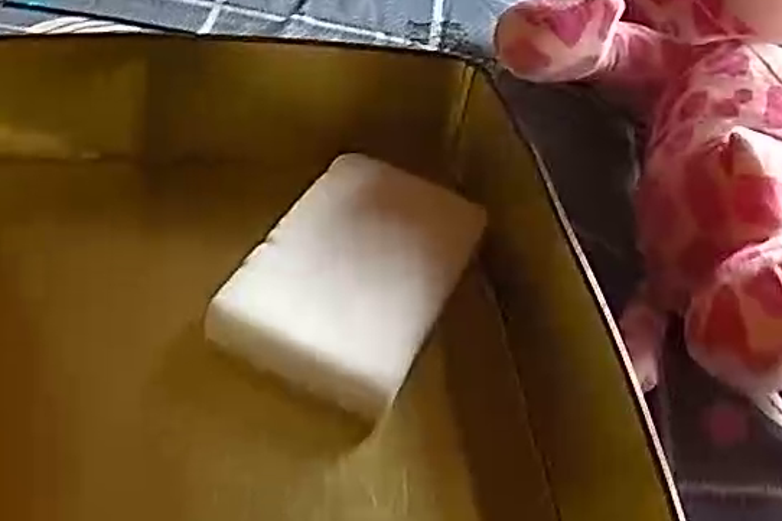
Query: Seen from the wrist camera, is moving the pink spotted giraffe toy toward the white foam block at 345,283 a move to the right or to the left?
Result: left
Query: Estimate the width of the white foam block at 345,283: is it below 3 inches? (yes/no)
Result: Yes.
Query: To drag the white foam block at 345,283 across to the pink spotted giraffe toy, does it go up or down in the image?
Result: up
